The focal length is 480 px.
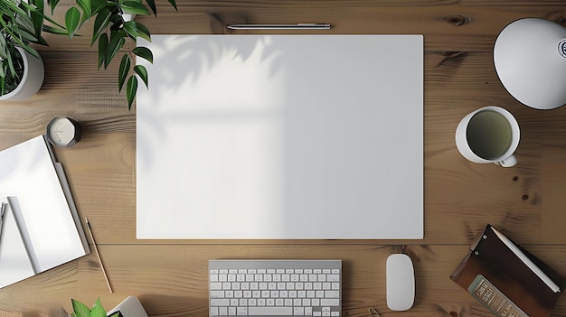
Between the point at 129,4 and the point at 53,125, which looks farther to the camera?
the point at 53,125

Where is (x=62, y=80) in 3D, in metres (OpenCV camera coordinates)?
(-0.45, -0.16, 0.98)

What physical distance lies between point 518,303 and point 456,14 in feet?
1.95

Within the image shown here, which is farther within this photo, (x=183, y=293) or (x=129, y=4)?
(x=183, y=293)

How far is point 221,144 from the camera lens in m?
0.97

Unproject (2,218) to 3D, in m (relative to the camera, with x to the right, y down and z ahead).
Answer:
(-0.56, 0.12, 0.95)

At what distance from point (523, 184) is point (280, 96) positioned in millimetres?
528

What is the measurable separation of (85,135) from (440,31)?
2.49 feet

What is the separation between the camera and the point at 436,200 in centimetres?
98

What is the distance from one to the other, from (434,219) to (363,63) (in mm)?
351

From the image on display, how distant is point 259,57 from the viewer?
0.96 meters

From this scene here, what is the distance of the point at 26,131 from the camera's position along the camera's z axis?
38.6 inches

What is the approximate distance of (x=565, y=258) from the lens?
98cm

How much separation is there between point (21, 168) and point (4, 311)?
0.98 feet

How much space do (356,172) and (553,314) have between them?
50 cm

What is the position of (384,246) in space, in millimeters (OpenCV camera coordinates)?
(208, 180, 979)

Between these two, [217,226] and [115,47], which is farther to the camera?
[217,226]

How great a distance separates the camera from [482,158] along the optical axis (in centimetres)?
90

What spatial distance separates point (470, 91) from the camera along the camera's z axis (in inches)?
38.5

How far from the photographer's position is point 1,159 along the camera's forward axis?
97cm

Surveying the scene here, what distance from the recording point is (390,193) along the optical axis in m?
0.97
